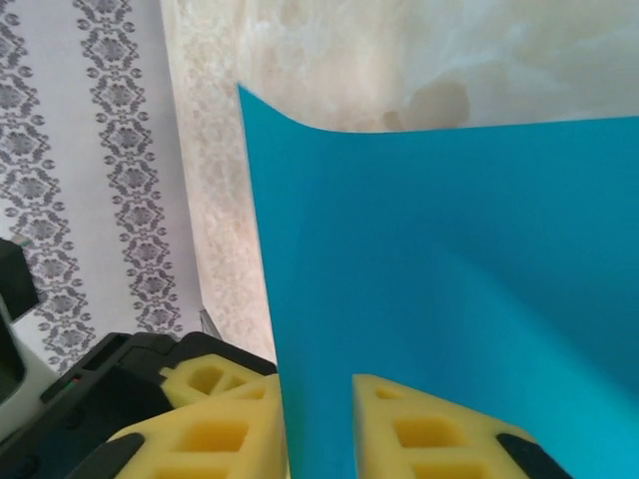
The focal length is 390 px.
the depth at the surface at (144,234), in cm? 62.4 centimeters
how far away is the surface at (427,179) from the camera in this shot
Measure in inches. 5.4 inches
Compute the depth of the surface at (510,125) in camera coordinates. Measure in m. 0.100 meters
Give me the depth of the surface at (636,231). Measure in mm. 80 millimeters
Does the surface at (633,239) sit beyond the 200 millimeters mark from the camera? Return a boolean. false
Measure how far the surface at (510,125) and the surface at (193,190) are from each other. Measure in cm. 49.0 centimeters
